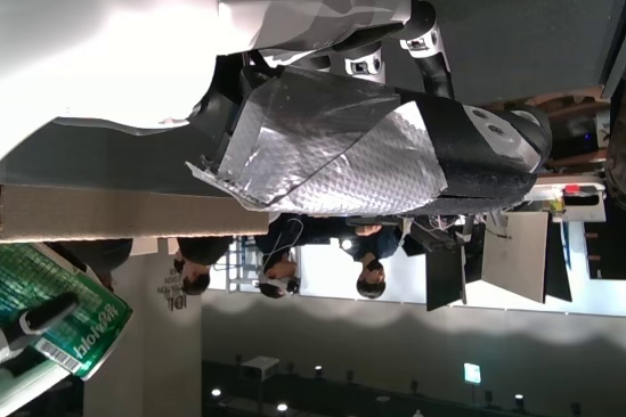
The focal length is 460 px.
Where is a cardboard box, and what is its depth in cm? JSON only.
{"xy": [22, 214], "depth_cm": 18.2}
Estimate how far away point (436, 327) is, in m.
3.484
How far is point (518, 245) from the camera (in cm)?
160.7
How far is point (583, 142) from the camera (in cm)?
198.2
